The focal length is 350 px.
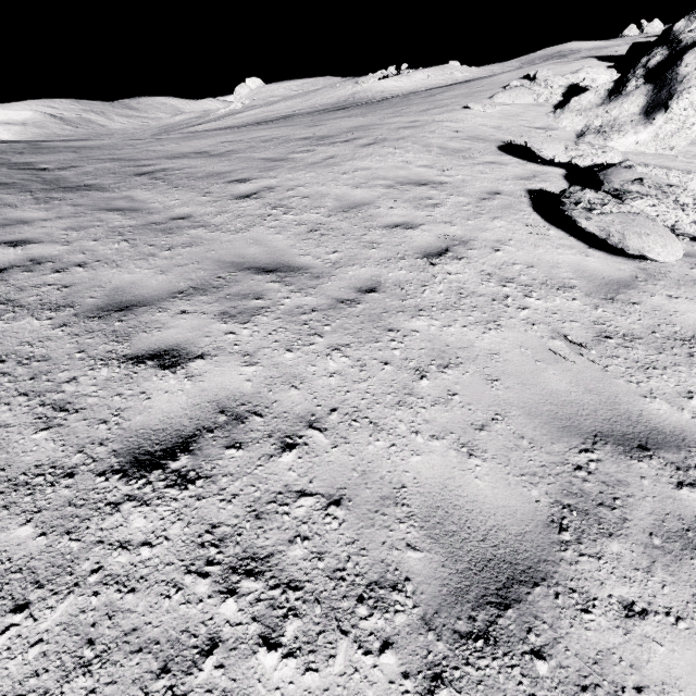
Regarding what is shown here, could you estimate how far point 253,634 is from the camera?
1687 mm

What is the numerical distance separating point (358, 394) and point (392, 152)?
24.8 ft

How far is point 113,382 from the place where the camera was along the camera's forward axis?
2.88 metres

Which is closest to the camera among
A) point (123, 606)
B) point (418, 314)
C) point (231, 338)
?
point (123, 606)

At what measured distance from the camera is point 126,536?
6.48 feet

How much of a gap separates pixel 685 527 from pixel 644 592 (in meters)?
0.61

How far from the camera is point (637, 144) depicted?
9.09m

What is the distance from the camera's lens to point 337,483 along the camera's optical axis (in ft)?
7.51

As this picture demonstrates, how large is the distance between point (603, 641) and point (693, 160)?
1226cm

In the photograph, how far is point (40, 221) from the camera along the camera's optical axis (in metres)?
5.96

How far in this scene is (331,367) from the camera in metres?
3.10

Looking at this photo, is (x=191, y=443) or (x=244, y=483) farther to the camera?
(x=191, y=443)

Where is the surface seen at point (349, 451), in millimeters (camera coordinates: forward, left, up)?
(2471, -12, -737)

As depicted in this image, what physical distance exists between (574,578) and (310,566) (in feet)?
4.86

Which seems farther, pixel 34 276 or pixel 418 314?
pixel 34 276

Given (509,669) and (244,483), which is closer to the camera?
(509,669)

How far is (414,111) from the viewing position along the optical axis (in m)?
12.4

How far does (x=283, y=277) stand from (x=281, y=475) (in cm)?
274

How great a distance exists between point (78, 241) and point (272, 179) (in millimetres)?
3859

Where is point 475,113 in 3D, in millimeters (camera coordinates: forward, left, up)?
(10977, -4030, 7392)

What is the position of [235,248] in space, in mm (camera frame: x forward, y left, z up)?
(5117, 1655, 1463)

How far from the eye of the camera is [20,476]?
2.23m

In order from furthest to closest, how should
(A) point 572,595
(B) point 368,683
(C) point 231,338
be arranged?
(C) point 231,338
(A) point 572,595
(B) point 368,683
